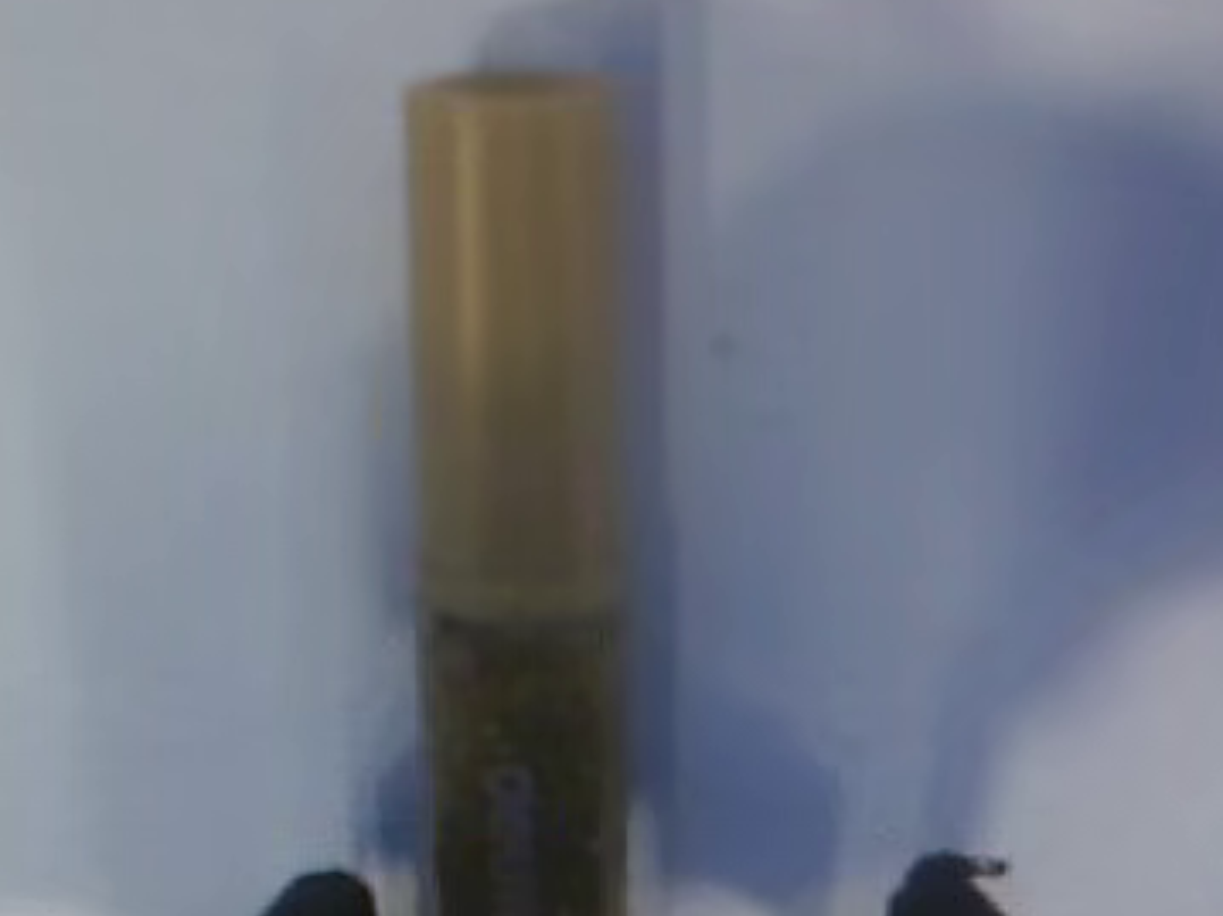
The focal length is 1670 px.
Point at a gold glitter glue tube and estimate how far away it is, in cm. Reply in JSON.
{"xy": [512, 151], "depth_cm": 9.8}
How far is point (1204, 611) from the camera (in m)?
0.117
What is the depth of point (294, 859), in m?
0.125
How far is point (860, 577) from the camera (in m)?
0.116
